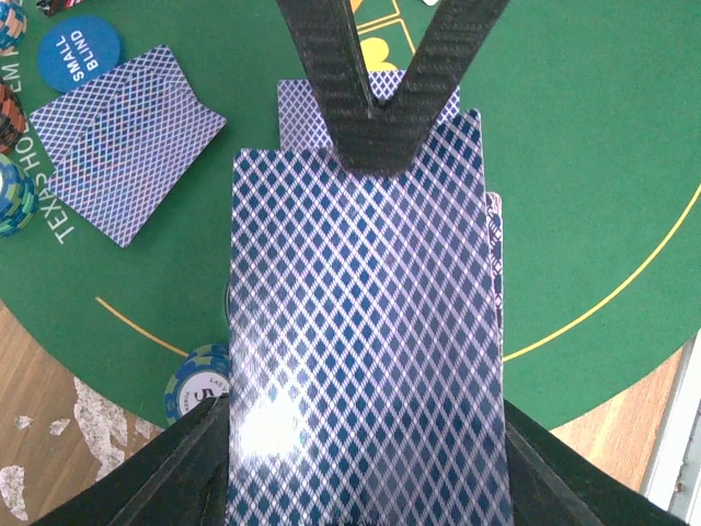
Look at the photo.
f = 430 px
The spot at column 365, row 203 — depth?
A. 0.195 m
B. 0.134 m
C. 0.093 m
C

What's the camera's distance to the spot at column 323, row 47?
A. 0.049 m
B. 0.030 m
C. 0.018 m
D. 0.080 m
D

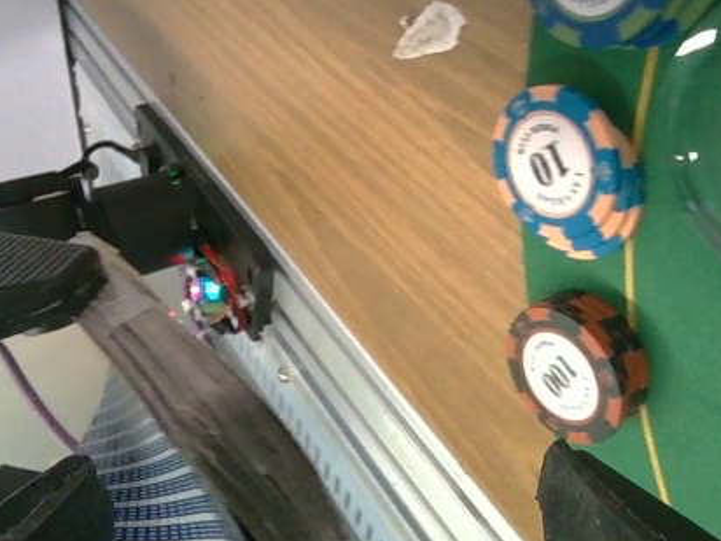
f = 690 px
The spot at column 42, row 13 — depth?
A. 2.270 m
B. 1.171 m
C. 0.604 m
C

What's the camera's distance to the spot at column 167, row 398?
A. 0.071 m
B. 0.035 m
A

